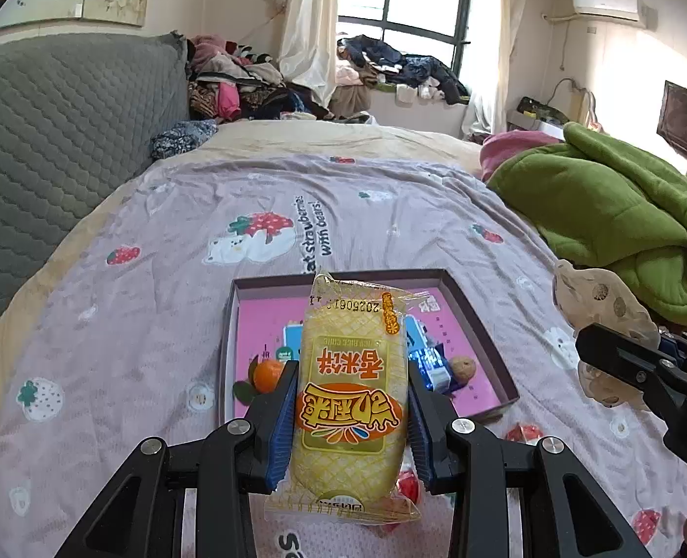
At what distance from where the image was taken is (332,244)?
50.3 cm

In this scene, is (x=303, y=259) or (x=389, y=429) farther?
(x=303, y=259)

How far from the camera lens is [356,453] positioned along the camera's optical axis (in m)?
0.09

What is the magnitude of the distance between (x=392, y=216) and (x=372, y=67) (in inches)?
95.89

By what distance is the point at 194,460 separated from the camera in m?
0.07

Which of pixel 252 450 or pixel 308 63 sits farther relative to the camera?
pixel 308 63

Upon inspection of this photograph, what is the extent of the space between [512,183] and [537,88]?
2819mm

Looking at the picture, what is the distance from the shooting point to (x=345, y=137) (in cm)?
116.9

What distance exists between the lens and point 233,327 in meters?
0.34

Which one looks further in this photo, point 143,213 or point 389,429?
point 143,213

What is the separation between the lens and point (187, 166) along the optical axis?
2.536ft

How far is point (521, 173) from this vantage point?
66.1 cm

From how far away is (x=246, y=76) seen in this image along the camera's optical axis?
1466 millimetres

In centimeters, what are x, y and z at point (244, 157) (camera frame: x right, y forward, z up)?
(-31.8, 88.3, 39.0)

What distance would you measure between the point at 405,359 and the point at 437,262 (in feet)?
1.35

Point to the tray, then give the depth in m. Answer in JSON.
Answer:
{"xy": [476, 319], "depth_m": 0.358}

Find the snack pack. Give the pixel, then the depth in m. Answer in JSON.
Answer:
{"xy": [349, 395], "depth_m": 0.097}

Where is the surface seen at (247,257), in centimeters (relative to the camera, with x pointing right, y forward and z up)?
(-15.0, 45.8, 3.5)

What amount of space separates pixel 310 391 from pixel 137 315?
0.36 meters
